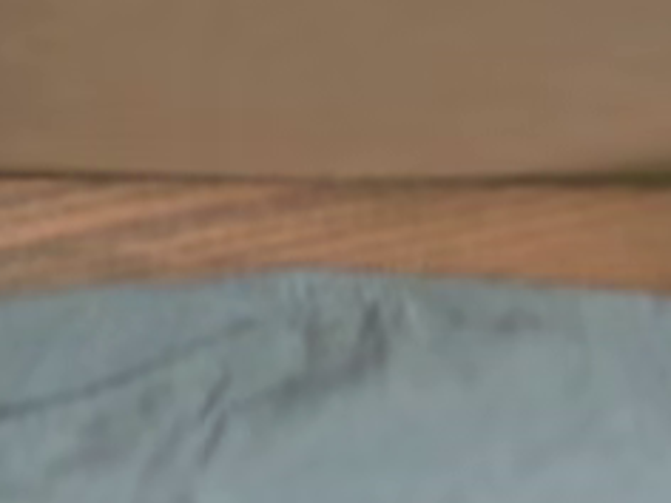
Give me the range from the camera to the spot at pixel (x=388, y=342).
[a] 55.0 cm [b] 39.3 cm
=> [b] 39.3 cm
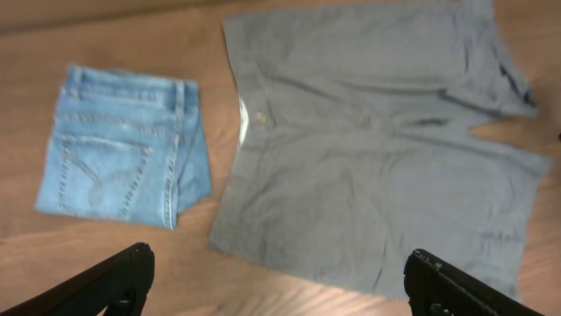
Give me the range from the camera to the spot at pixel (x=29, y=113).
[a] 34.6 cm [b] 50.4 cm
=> [b] 50.4 cm
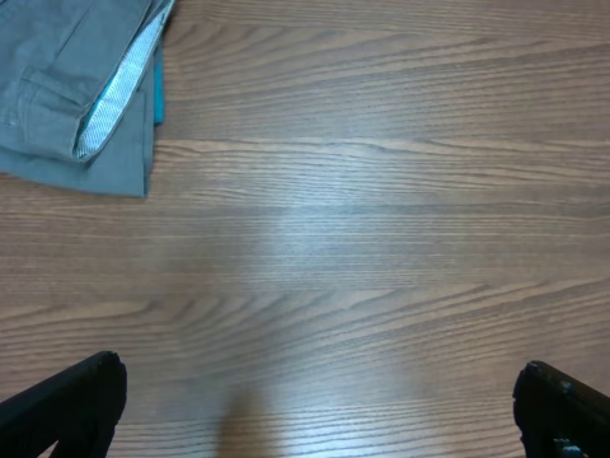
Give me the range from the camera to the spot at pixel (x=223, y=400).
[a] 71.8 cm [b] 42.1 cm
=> [b] 42.1 cm
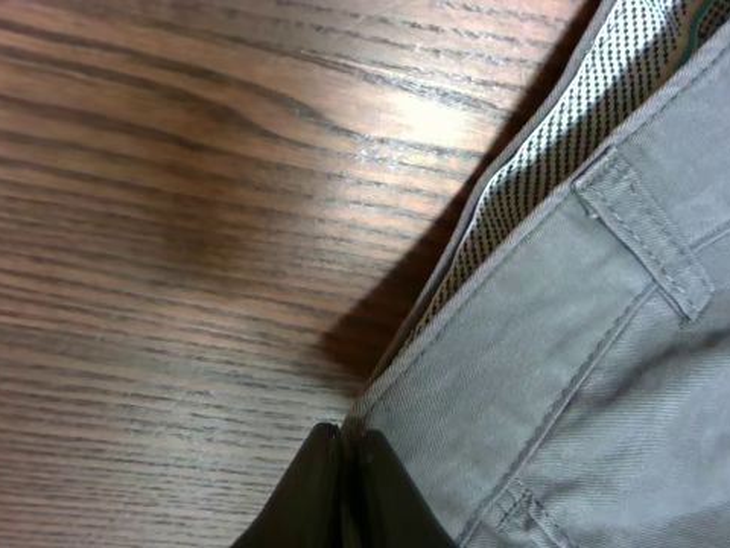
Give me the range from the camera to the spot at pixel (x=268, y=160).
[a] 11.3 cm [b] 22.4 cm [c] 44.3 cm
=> [a] 11.3 cm
